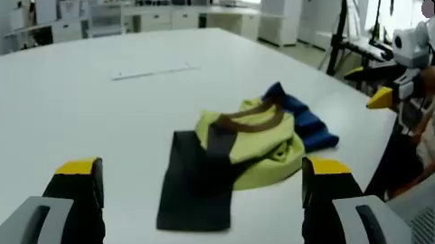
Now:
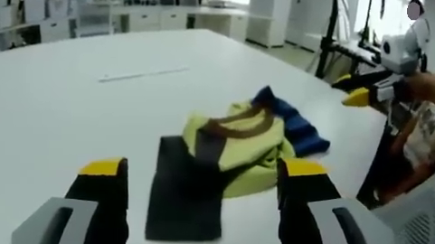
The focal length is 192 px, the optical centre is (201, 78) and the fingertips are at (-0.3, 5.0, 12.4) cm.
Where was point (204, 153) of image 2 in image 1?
[215, 147]
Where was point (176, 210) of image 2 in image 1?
[187, 201]
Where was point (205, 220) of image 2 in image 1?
[215, 212]
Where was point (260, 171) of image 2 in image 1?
[269, 164]
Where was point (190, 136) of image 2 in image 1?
[202, 131]
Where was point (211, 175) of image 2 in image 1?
[221, 168]
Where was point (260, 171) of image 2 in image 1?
[270, 164]
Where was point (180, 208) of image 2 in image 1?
[191, 199]
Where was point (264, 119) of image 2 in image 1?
[275, 115]
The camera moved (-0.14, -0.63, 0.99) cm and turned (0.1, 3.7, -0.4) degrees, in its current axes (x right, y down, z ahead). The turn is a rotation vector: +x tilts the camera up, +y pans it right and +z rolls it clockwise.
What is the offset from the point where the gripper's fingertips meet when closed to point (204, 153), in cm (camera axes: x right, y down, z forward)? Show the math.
Same point in image 1: (215, 147)
Lens distortion: small
Corrected for the turn = (215, 147) rotated by (-0.1, -3.7, 0.4) degrees = (202, 147)
Shift in y = 147 - 153 = -6 px, too small to triangulate
Depth: about 24.5 cm
Right of the camera: about 0.4 cm
Down from the camera: about 10.0 cm
From the fingertips = (right, down, depth) - fingertips = (0.4, 10.0, 24.5) - (-0.3, 5.0, 12.4) = (0.7, 5.0, 12.1) cm
Between the fingers? no
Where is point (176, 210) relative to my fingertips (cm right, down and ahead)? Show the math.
Same point in image 1: (187, 201)
Lens distortion: too large to triangulate
Depth: about 19.1 cm
Right of the camera: about -3.0 cm
Down from the camera: about 15.8 cm
From the fingertips = (right, down, depth) - fingertips = (-3.0, 15.8, 19.1) - (-0.3, 5.0, 12.4) = (-2.7, 10.8, 6.7) cm
Between the fingers? no
